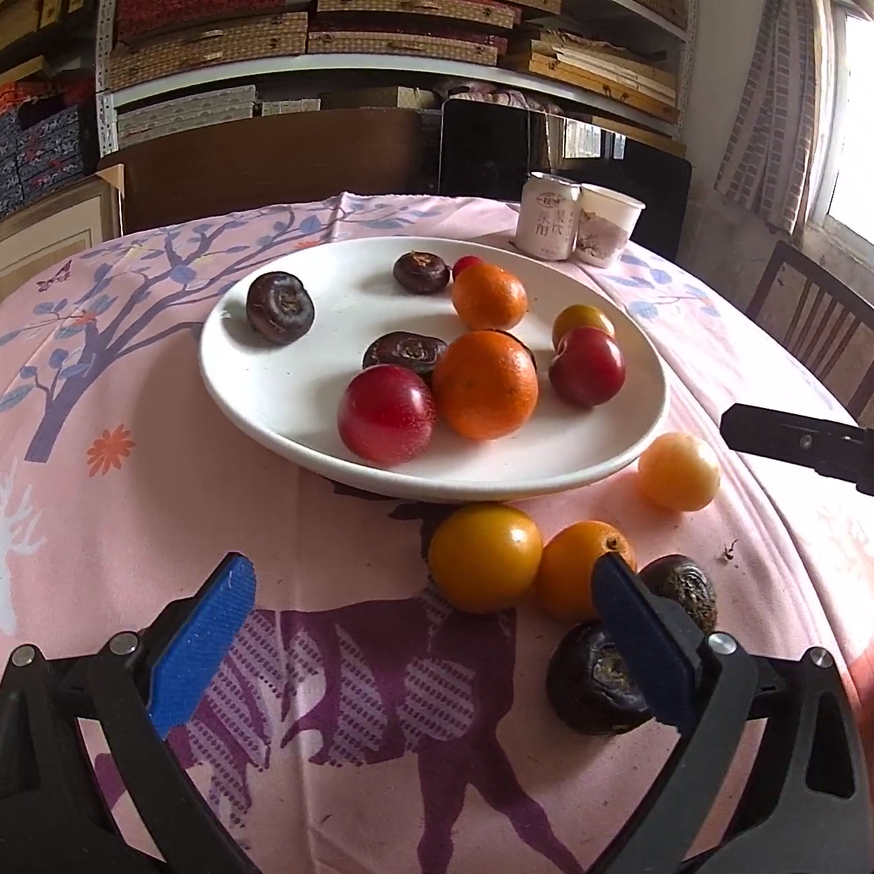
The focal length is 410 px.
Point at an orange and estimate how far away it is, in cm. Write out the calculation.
Pixel: (485, 386)
Opposite edges: (469, 332), (499, 437)
Apparent size = sqrt((499 - 469)^2 + (437 - 332)^2) = 109 px
Real size: about 4.4 cm
Depth = focal length * real size / apparent size = 410 * 4.4 / 109 = 16.6 cm
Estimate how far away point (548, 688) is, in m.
0.113
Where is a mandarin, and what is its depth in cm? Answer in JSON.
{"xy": [489, 296], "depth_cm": 22.8}
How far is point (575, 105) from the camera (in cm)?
96.4
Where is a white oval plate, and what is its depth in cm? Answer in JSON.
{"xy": [280, 392], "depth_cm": 19.6}
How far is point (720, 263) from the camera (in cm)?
111.3
